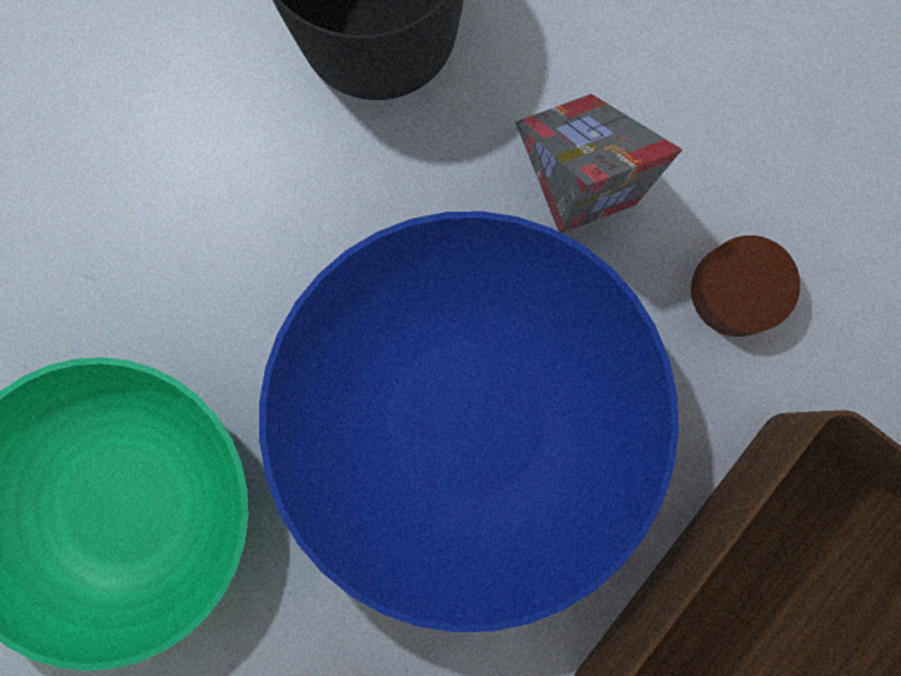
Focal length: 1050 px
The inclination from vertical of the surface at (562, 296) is 37°.
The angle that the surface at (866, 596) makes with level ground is 0°.
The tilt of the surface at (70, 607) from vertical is 45°.
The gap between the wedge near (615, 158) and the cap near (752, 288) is 42 millimetres.
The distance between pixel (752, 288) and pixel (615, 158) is 109 millimetres.
